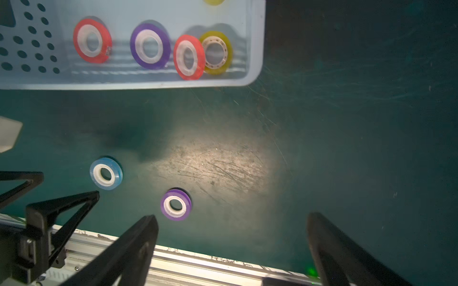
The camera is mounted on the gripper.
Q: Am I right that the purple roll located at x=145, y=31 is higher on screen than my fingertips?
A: Yep
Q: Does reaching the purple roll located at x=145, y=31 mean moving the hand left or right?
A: Left
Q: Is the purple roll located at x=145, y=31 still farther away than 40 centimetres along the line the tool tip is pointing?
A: Nope
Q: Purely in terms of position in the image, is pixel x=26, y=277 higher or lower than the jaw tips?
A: Lower
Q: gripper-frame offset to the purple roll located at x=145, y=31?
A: 11.5 centimetres left, then 11.1 centimetres up, then 19.3 centimetres forward
